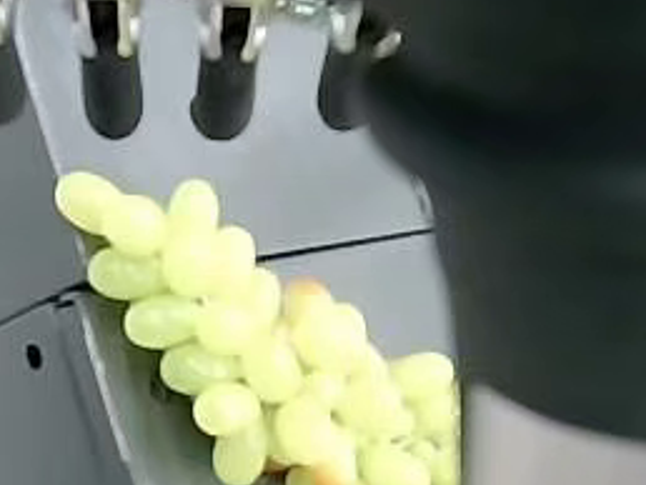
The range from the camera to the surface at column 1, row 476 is 31.9 cm.
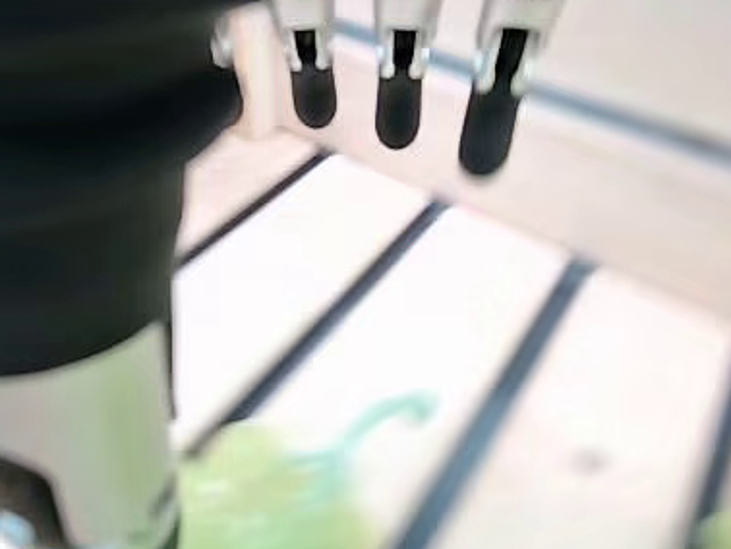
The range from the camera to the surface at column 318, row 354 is 25.0 cm.
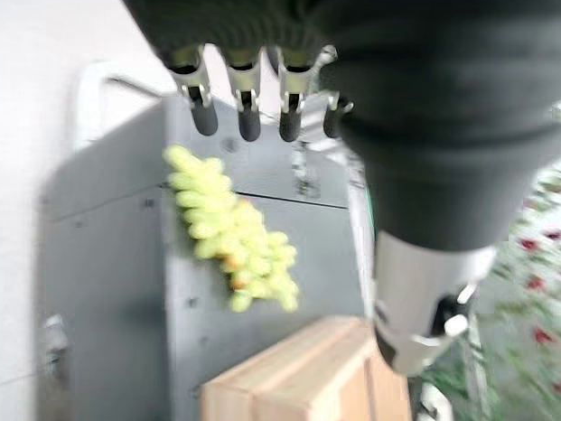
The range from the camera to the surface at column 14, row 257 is 51.7 cm.
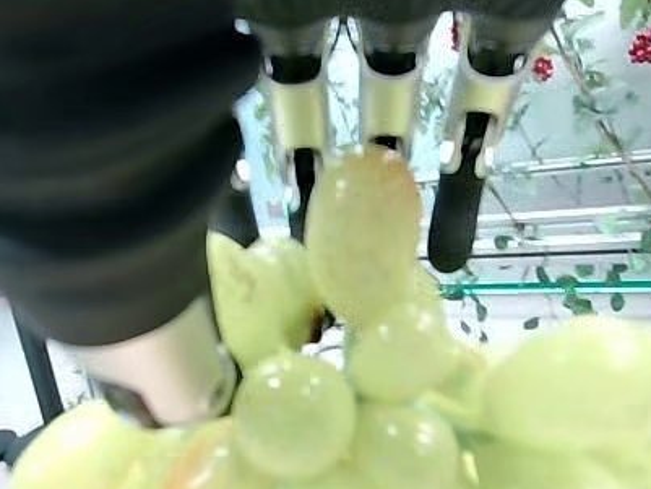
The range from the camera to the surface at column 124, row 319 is 6.2 cm.
